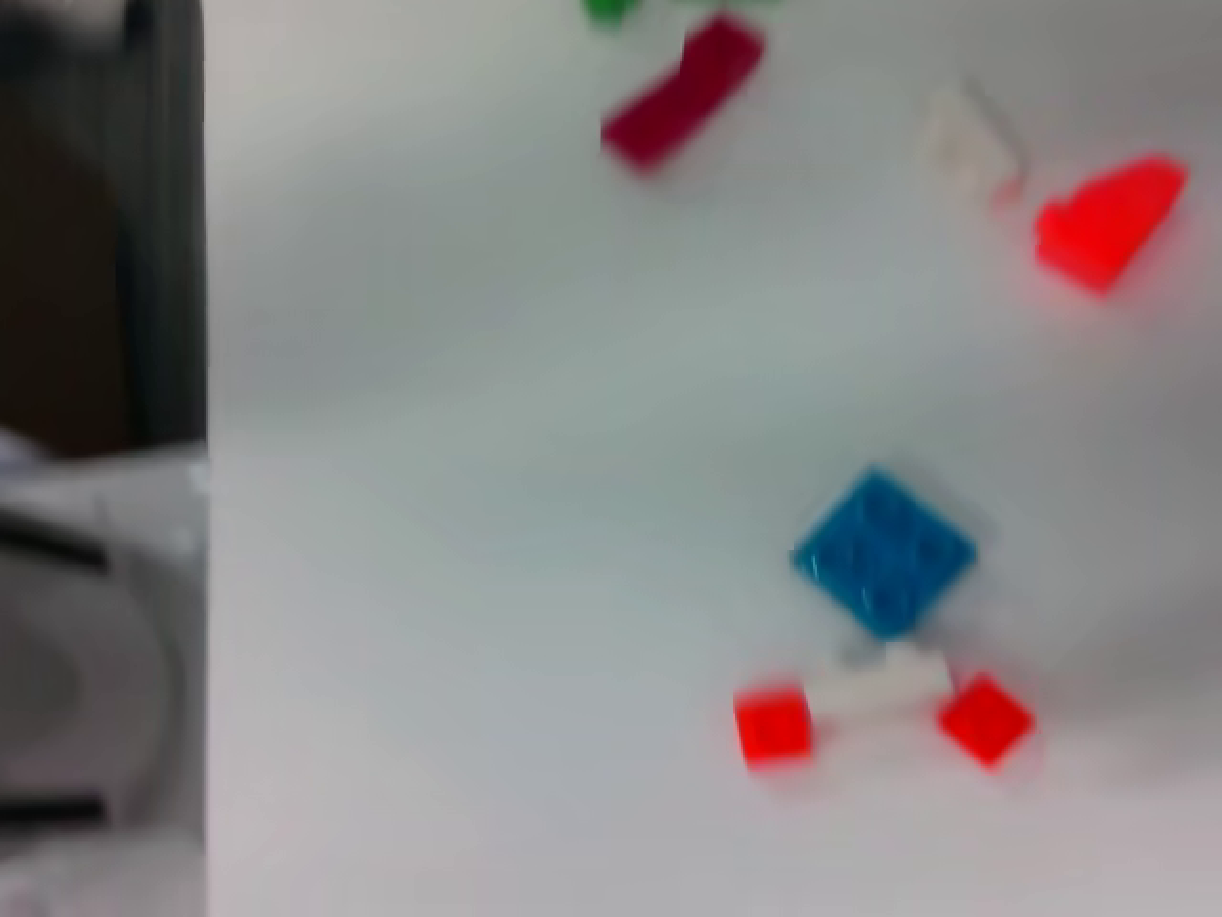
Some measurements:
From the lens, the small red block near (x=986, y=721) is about 261 millimeters away.
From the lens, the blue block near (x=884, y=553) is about 270 millimeters away.
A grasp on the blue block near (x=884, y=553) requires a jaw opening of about 30 millimeters.
